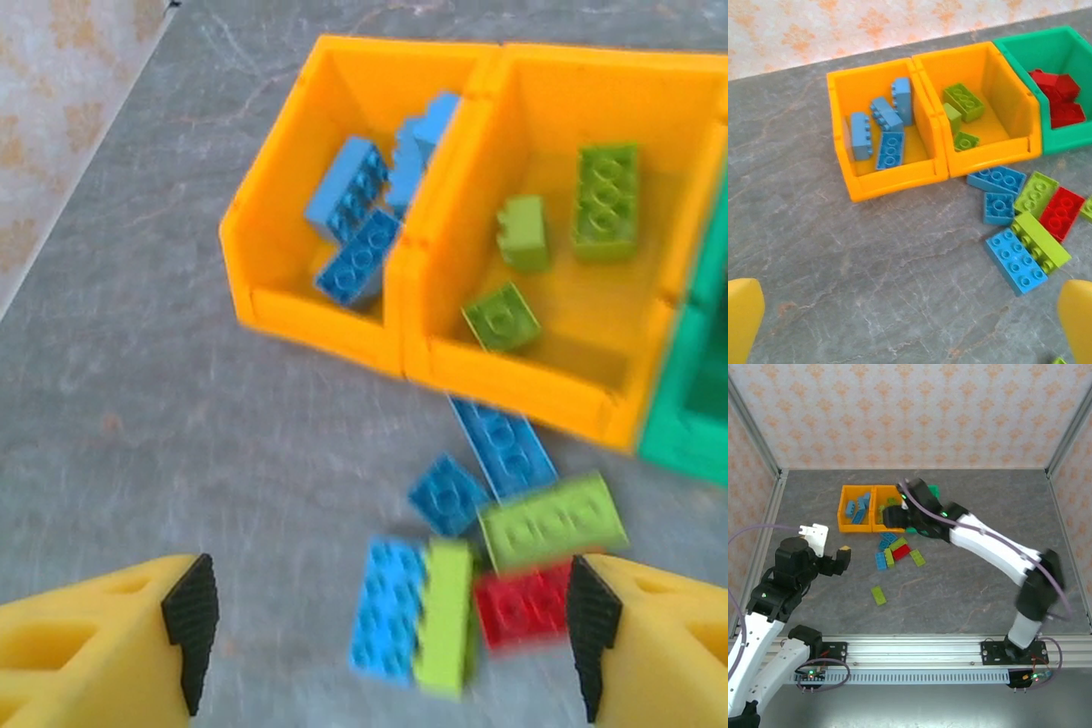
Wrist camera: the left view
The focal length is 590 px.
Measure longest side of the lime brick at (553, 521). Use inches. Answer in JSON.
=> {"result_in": 2.6}
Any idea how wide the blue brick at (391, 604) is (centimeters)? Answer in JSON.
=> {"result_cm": 3.2}
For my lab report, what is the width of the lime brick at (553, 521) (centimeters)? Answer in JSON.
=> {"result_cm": 3.3}
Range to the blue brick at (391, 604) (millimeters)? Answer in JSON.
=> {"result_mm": 294}
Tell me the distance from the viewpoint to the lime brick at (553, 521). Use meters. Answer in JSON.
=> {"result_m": 0.290}
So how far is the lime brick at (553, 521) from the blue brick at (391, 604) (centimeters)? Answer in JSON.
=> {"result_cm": 9.0}
